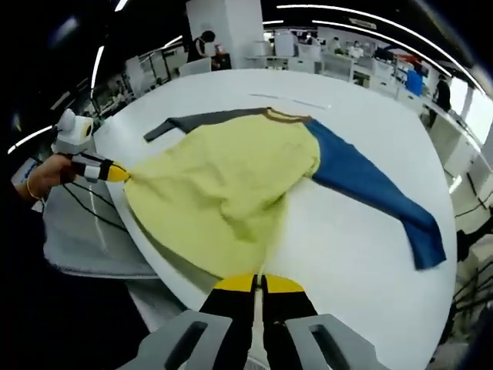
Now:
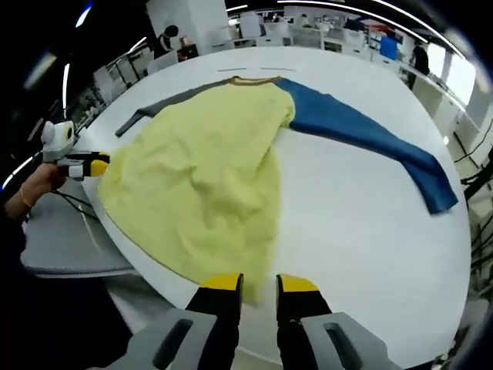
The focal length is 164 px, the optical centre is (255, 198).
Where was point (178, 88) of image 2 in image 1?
[211, 103]
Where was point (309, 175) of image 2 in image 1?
[321, 228]
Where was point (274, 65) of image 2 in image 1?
[305, 99]
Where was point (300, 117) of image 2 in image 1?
[322, 170]
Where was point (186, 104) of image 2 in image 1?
[219, 127]
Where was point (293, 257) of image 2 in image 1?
hidden
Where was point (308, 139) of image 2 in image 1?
[326, 193]
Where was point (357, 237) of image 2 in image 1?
[347, 283]
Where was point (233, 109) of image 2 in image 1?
[265, 148]
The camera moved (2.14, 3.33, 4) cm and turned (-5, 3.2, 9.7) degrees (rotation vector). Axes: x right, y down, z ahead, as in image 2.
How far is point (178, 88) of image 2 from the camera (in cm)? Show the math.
Same point in image 1: (211, 103)
Lens distortion: too large to triangulate
Depth ≈ 43.5 cm
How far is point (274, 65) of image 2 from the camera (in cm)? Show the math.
Same point in image 1: (305, 99)
Lens distortion: too large to triangulate
Depth ≈ 40.4 cm
